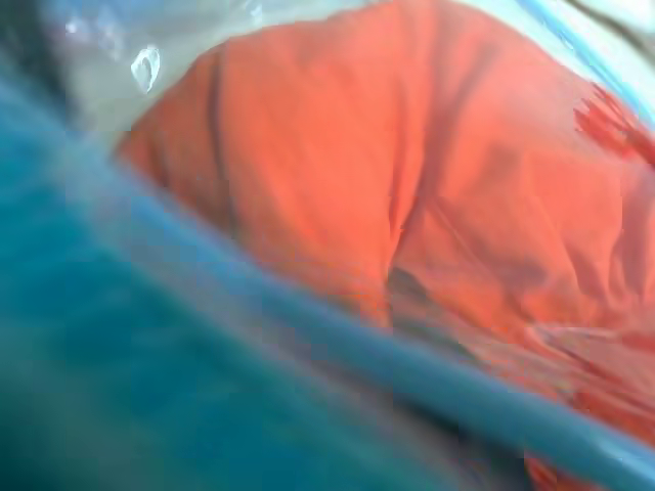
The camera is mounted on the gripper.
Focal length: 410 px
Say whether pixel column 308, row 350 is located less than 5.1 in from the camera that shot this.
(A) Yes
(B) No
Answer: A
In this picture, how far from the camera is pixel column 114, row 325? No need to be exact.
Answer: 3 in
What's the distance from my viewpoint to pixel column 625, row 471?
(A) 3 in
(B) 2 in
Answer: A
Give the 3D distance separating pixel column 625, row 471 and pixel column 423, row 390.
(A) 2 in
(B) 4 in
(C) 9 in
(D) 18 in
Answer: A
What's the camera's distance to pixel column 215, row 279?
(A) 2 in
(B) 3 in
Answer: B
